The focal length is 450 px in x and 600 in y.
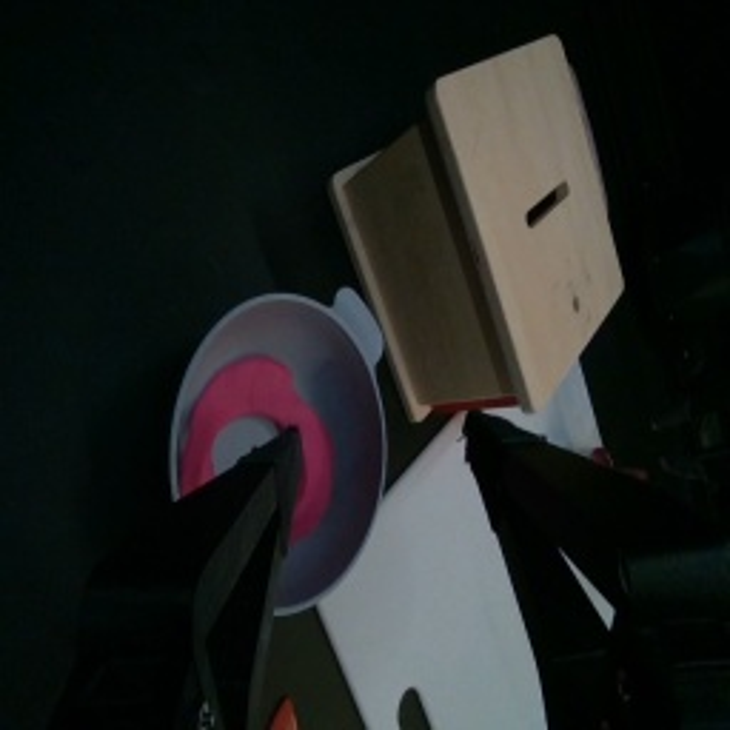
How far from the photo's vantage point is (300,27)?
1.096 ft

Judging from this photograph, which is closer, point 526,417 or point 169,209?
point 169,209

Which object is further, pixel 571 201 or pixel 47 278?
pixel 571 201

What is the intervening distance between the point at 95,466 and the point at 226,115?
18.1cm

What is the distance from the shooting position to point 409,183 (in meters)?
0.287

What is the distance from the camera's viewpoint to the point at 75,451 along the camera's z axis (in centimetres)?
22.1

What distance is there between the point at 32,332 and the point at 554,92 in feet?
1.160

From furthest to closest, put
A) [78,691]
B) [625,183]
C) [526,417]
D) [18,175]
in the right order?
1. [625,183]
2. [526,417]
3. [18,175]
4. [78,691]

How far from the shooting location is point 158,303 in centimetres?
25.3

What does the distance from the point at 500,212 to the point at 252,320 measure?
15.5cm

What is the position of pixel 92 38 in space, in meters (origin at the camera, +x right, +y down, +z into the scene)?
(-0.154, -0.139, 0.246)

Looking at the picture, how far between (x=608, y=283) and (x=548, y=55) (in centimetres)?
13.9

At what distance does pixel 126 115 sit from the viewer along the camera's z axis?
0.828ft

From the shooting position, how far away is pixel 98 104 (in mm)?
244

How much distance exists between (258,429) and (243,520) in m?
0.179

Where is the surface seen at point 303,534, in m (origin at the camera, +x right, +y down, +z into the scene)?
(-0.039, 0.074, 0.267)

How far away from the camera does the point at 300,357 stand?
0.280 m

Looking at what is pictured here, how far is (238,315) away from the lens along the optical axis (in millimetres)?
223

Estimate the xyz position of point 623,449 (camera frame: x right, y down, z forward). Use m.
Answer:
(0.329, 0.076, 0.571)

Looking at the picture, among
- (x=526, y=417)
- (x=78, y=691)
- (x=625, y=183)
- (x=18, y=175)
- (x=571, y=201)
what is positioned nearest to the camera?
(x=78, y=691)

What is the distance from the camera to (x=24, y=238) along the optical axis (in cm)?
21.7

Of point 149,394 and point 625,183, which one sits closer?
point 149,394

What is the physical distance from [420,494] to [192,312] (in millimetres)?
197
